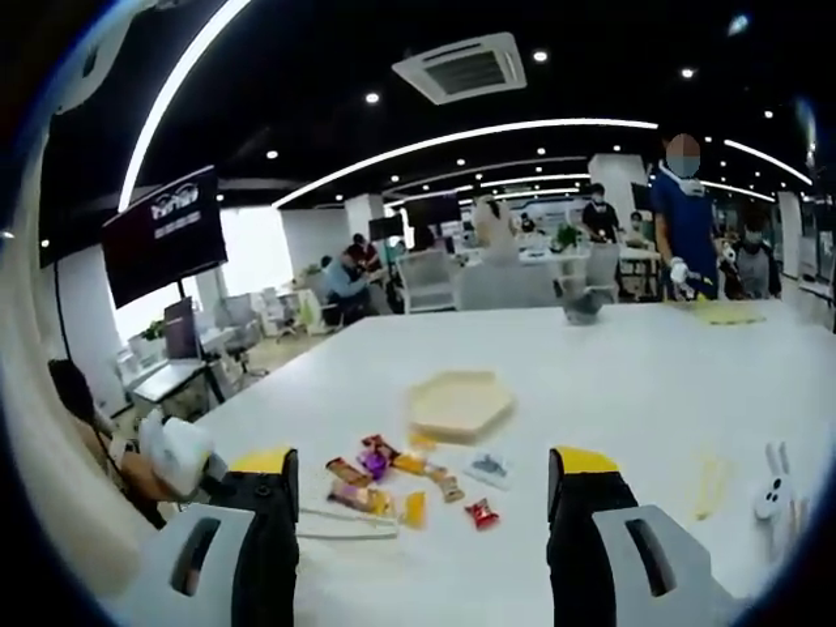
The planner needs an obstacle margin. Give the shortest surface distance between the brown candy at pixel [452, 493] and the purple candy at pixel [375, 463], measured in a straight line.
Approximately 8.6 cm.
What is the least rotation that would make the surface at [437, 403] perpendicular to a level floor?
Approximately 87°.
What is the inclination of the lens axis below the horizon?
Approximately 14°.
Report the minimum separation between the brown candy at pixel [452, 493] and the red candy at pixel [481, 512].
Approximately 2.2 cm.
